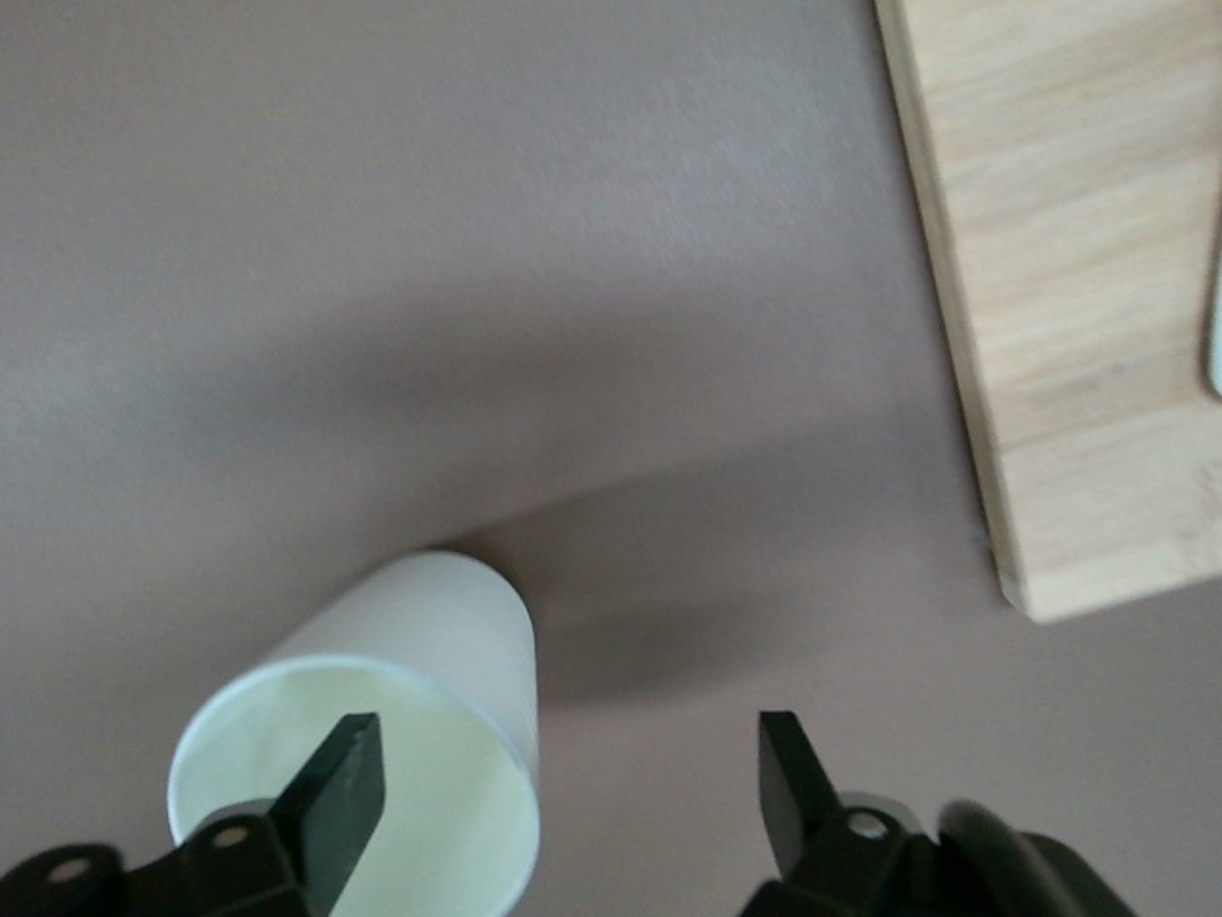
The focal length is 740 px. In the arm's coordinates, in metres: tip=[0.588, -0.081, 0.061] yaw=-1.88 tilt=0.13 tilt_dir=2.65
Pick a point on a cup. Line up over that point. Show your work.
Cup: pixel (426, 648)
Spot straight below the gripper: (582, 604)
Gap right in the picture: about -0.028 m
Gap up in the picture: about 0.022 m (measured parallel to the ground, though from here the point appears below the landing spot)
Picture right, in the arm's axes = (cos(yaw), sin(yaw)) = (cos(-1.88), sin(-1.88)) = (-0.304, -0.953)
Picture up, in the arm's axes = (-sin(yaw), cos(yaw)) = (0.953, -0.304)
Move = gap right * picture right + gap up * picture up = -0.028 * (-0.304, -0.953) + 0.022 * (0.953, -0.304) = (0.029, 0.020) m
Goal = tip + move = (0.588, -0.081) + (0.029, 0.020) = (0.617, -0.061) m
Distance to move = sqrt(0.029^2 + 0.020^2) = 0.035 m
Already lined up (within 0.02 m)? 0.035 >= 0.02, so no
